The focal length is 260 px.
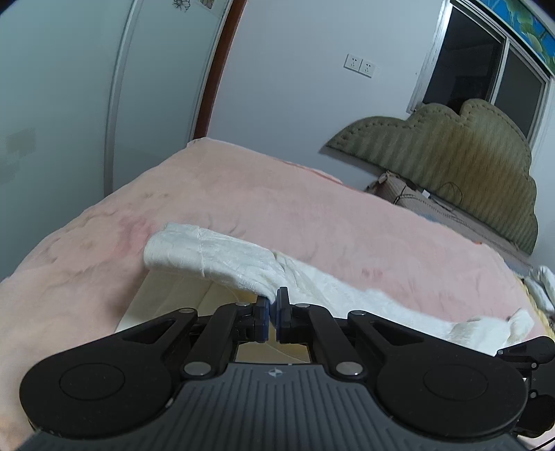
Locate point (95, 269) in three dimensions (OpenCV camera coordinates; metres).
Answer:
(-0.186, 0.036, 0.220)

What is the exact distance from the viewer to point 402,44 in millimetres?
1081

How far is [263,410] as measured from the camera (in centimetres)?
4.8

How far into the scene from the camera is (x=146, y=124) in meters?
0.934

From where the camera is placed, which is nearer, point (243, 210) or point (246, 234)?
point (246, 234)

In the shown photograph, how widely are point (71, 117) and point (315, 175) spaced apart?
2.383ft

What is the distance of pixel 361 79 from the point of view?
123.0 centimetres

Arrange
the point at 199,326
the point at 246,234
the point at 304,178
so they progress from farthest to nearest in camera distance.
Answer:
the point at 304,178
the point at 246,234
the point at 199,326

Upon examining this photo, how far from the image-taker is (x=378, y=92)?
1244 millimetres

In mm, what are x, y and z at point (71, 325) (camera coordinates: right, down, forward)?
(-178, 79, 164)

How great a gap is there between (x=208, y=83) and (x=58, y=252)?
4.755 feet

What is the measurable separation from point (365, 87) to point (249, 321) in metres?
1.532

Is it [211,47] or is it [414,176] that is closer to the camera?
[211,47]

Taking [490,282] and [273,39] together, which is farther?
[273,39]

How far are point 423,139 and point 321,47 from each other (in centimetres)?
79.3

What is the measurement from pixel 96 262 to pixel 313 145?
141.3 cm

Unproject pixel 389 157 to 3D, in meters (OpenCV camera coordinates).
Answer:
(0.665, -0.449, 1.365)

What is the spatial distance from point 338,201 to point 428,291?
291mm

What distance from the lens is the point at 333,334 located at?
78 mm

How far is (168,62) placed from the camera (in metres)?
0.864

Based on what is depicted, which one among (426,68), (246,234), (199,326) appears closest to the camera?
(199,326)

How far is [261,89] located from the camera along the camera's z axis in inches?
53.27

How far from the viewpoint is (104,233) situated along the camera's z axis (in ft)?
0.852
